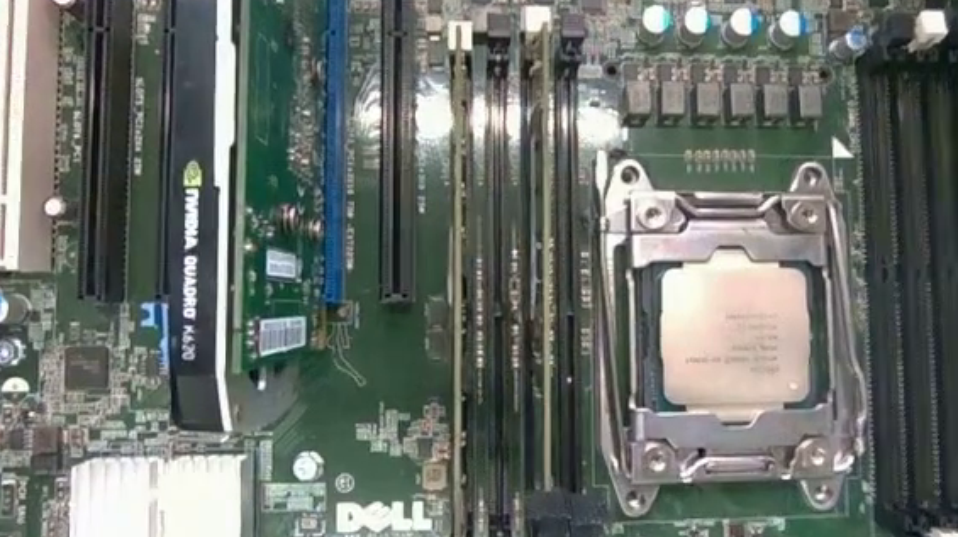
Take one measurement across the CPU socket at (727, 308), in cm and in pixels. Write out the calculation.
Physical size: about 8.2 cm
Edge pixels: (725, 193), (732, 480)
Size in pixels = sqrt((732 - 725)^2 + (480 - 193)^2) = 287 px
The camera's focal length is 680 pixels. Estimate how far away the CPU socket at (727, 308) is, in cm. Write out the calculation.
Distance from the camera = focal length * physical size / size in pixels = 680 * 8.2 / 287 = 19.4 cm
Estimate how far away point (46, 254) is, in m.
0.183
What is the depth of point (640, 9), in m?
0.203
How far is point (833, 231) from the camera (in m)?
0.198
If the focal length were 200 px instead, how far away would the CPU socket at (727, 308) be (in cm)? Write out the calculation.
Distance from the camera = focal length * physical size / size in pixels = 200 * 8.2 / 287 = 5.7 cm
